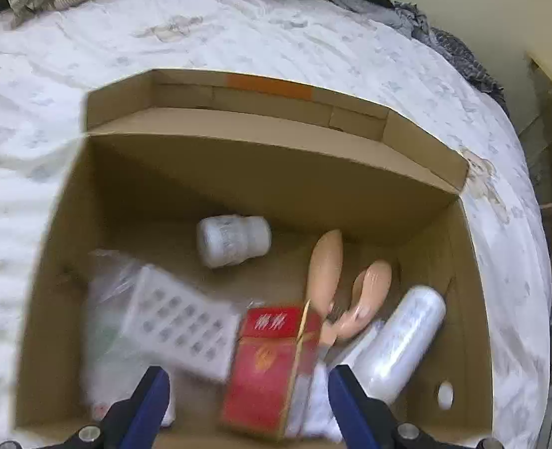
The spot at x=505, y=213 vs the red packet at x=273, y=373, which is nearer the lens? Return JSON. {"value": "red packet at x=273, y=373"}
Find a white jar. Give the pixel, then the depth in m. Return JSON. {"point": [233, 241], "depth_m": 0.226}
Find a cardboard box and give the pixel. Return JSON. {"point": [467, 318]}
Give the pixel coordinates of the white perforated tray. Return JSON. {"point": [180, 328]}
